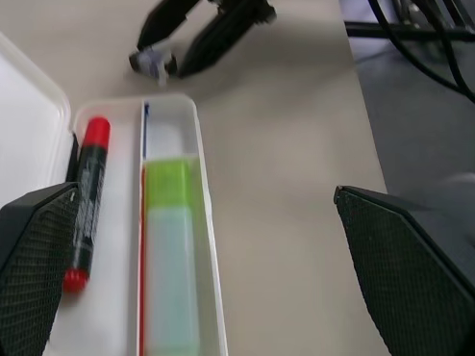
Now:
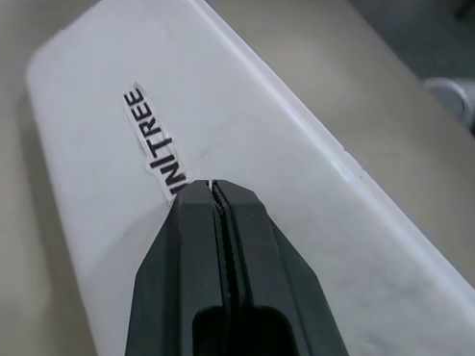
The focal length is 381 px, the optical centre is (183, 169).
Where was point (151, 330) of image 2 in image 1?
on the gripper
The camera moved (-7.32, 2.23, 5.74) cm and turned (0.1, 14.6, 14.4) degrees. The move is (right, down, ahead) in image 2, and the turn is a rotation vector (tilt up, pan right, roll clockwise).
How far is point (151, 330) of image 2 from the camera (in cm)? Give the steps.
Same point in image 1: it moves with the camera, so can't triangulate
Estimated depth ≈ 5.8 cm
